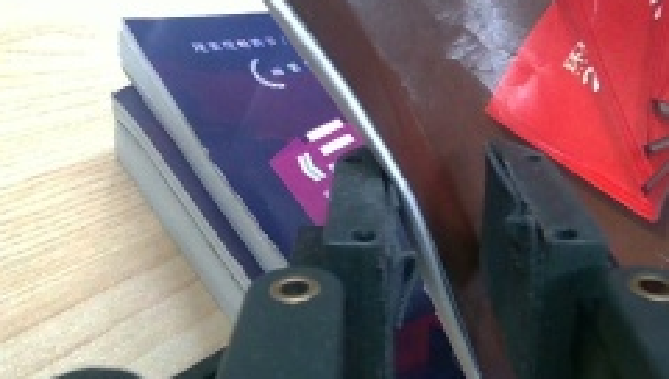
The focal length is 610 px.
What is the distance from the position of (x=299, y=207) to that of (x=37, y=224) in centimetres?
7.9

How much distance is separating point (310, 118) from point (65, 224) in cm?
7.7

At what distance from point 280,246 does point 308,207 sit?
0.015 meters

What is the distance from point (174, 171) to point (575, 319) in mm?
117

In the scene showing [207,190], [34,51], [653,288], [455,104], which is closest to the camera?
[653,288]

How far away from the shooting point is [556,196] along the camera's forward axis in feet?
0.278

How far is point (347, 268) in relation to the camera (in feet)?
0.254

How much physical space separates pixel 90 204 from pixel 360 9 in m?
0.112

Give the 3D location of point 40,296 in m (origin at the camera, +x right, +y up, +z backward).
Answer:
(-0.077, -0.028, -0.166)

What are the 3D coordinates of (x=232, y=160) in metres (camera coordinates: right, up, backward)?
(-0.026, 0.008, -0.159)

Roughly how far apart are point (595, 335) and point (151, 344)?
124 millimetres

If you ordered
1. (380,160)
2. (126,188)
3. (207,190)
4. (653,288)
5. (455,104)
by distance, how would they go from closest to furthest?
(653,288) → (380,160) → (455,104) → (207,190) → (126,188)

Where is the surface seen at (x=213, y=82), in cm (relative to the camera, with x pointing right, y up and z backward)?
(-3.4, 3.1, -17.4)

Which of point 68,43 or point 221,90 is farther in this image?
point 68,43

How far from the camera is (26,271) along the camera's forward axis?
16.9 centimetres

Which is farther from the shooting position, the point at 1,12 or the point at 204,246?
the point at 1,12

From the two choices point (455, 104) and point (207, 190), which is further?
point (207, 190)

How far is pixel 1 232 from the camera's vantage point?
0.175 metres

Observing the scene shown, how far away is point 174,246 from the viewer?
0.605ft

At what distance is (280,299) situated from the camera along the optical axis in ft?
0.230

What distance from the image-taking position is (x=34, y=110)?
0.667 feet

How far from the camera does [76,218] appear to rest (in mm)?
182

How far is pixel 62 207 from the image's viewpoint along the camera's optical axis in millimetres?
184
